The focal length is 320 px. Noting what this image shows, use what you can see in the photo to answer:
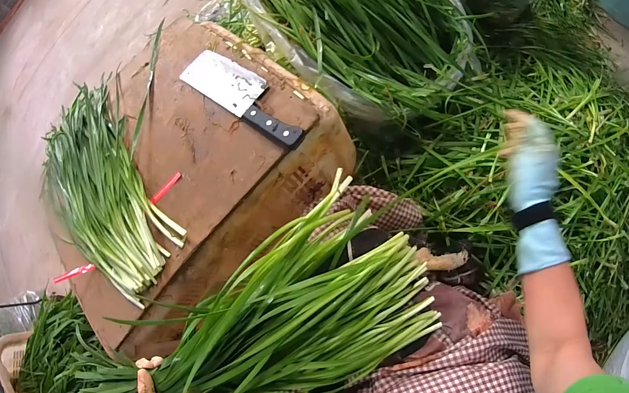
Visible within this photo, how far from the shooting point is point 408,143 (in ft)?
2.119

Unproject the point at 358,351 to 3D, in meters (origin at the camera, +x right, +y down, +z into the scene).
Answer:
(0.053, 0.192, 0.365)

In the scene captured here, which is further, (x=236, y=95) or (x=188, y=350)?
(x=236, y=95)

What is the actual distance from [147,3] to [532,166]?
1654mm

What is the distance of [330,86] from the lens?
1.893ft

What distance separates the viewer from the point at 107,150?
0.478m

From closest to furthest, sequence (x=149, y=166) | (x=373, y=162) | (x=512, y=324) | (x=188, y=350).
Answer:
(x=188, y=350) < (x=512, y=324) < (x=149, y=166) < (x=373, y=162)

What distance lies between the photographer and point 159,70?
0.532m

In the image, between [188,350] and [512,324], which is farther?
[512,324]

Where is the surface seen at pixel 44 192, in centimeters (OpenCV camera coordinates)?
(-60.6, -1.1, 53.5)

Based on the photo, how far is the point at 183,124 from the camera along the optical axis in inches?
18.93

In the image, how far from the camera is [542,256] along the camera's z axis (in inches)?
11.50

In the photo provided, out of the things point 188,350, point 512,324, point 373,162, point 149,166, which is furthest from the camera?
point 373,162

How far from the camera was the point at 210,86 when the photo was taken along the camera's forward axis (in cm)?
48.0

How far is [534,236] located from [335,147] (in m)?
0.322

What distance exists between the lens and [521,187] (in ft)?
1.054

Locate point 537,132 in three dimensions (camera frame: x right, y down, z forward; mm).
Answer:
(273, -80, 322)

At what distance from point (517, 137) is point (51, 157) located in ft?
2.860

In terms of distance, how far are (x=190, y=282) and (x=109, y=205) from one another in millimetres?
182

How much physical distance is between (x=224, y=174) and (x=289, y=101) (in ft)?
0.451

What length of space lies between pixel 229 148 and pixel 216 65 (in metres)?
0.160

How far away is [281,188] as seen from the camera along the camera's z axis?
46.9 centimetres
